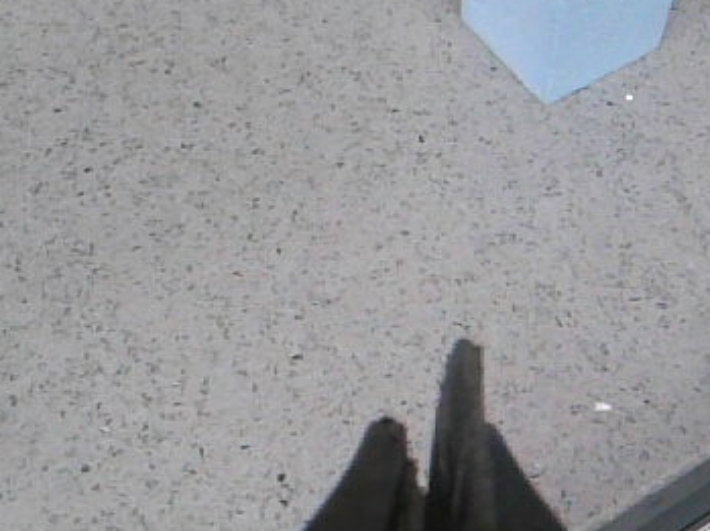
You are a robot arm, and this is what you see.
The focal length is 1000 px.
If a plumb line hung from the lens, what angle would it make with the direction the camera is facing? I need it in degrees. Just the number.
33

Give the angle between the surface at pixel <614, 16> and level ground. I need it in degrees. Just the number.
89

